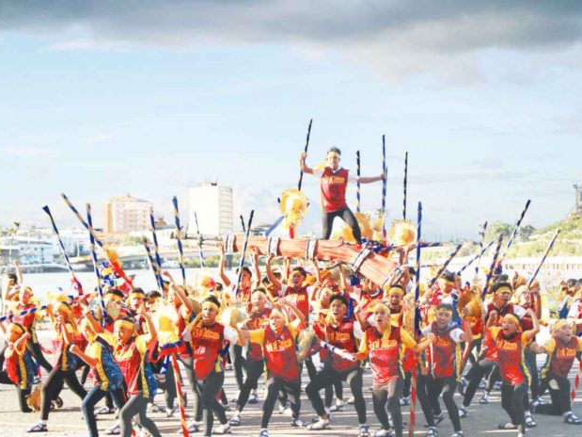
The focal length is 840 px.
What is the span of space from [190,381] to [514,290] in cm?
524

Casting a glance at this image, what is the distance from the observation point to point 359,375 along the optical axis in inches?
364

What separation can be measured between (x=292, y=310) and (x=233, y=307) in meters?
0.66

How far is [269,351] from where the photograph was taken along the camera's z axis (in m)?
9.07

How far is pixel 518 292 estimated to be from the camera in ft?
36.6

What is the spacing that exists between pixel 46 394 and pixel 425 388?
4.37 meters

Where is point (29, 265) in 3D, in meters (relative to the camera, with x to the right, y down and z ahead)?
(-24.80, 4.42, 79.92)

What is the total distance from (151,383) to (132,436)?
111 centimetres

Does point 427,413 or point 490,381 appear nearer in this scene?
point 427,413

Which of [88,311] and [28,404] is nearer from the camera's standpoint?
[88,311]

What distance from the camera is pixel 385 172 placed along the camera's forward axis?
12157 mm

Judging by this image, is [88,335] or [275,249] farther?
[275,249]

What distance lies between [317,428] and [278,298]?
190cm

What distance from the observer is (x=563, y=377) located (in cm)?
989

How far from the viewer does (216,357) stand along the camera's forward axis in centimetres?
911

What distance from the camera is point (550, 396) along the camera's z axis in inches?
432

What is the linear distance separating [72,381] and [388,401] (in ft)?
12.9

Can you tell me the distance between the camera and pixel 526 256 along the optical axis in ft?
229

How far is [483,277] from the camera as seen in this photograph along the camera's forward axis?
15.1m

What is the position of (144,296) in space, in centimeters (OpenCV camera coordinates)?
(-184, 98, 1057)

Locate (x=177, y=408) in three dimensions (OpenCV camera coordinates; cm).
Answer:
(-150, 251, 1111)
